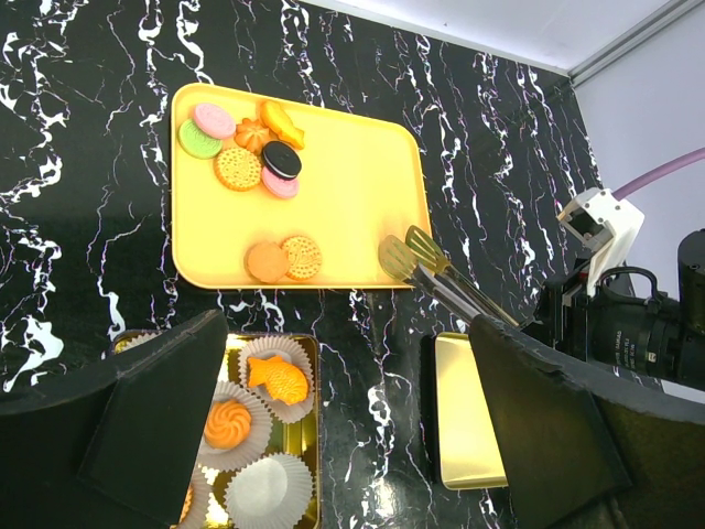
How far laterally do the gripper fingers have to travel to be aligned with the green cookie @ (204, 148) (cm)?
Left by 15.3 cm
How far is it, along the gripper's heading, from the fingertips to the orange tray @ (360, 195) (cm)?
32.6 cm
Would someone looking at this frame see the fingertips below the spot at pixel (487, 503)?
No
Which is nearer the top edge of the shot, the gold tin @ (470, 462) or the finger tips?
The finger tips
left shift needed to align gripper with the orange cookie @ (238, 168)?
Yes
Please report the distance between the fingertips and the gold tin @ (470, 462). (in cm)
43.5 cm
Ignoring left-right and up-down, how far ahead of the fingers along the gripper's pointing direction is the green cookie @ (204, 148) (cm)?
29.3 cm
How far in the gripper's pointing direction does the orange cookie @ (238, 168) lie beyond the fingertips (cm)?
28.4 cm
